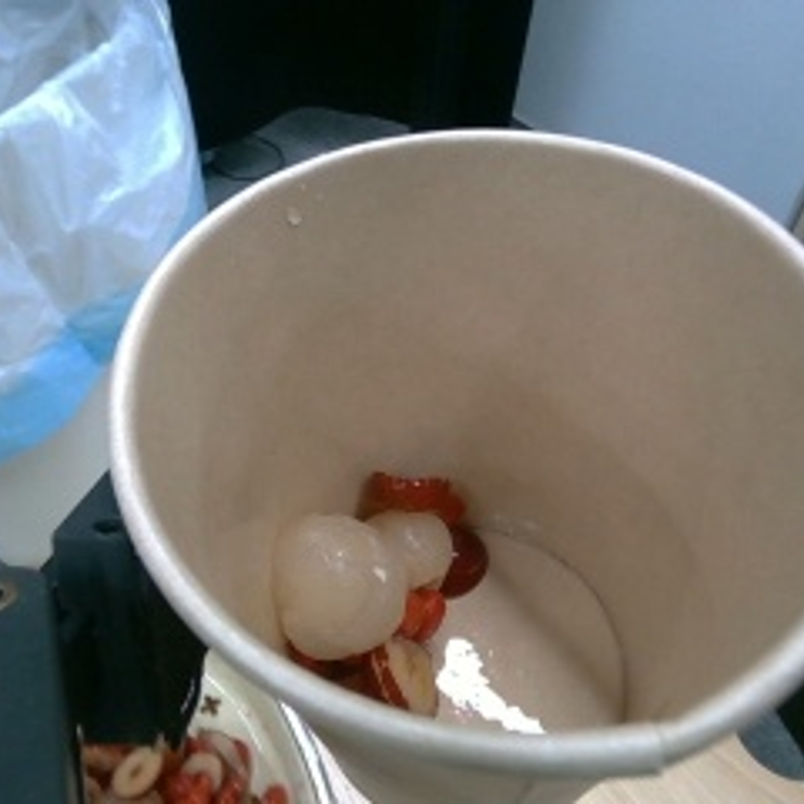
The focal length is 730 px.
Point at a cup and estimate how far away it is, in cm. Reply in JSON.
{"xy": [497, 309], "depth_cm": 12.3}
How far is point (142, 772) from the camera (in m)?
0.208
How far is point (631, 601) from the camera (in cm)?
13.6
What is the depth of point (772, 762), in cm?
33.8
